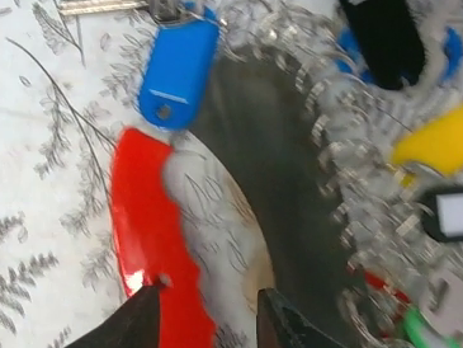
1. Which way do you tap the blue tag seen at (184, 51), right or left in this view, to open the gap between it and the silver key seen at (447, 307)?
Left.
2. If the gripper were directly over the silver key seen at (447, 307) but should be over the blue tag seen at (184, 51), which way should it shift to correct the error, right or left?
Left.
